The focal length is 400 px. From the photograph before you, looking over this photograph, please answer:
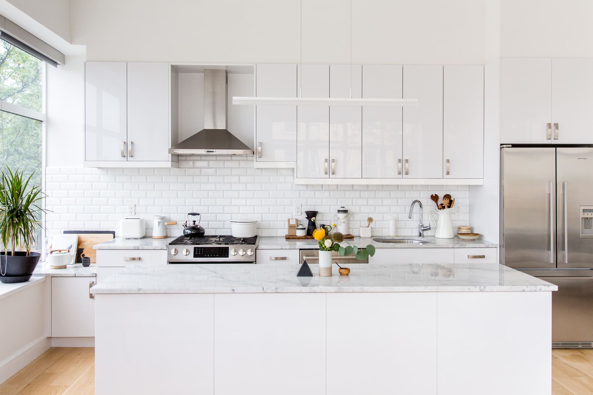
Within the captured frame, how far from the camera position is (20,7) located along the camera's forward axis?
301cm

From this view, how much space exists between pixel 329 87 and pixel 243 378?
8.99 feet

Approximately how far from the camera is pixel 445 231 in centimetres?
405

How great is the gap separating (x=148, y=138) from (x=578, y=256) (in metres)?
4.14

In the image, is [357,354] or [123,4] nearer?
[357,354]

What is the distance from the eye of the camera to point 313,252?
3719 mm

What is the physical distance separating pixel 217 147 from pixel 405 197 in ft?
6.77

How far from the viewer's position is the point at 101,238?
4.04 m

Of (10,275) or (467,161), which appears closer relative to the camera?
(10,275)

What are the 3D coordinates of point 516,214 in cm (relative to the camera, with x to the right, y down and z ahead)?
(199, 15, 365)

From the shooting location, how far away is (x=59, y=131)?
4.08 metres

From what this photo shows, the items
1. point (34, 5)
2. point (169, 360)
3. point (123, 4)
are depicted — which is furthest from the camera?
point (123, 4)

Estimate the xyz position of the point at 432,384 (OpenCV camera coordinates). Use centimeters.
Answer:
(74, 101, 222)

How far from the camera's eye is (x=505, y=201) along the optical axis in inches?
143

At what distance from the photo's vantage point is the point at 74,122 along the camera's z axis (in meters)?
4.08

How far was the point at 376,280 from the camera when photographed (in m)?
2.32

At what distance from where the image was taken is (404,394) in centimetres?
221

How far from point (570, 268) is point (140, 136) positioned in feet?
13.7

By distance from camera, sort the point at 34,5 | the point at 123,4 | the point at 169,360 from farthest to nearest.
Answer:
the point at 123,4 → the point at 34,5 → the point at 169,360

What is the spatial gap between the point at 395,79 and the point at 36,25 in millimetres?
3262

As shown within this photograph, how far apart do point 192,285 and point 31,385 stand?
6.02 ft

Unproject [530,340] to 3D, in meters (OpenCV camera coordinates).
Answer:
(1.29, 0.79, 2.26)

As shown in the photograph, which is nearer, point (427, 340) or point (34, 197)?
point (427, 340)
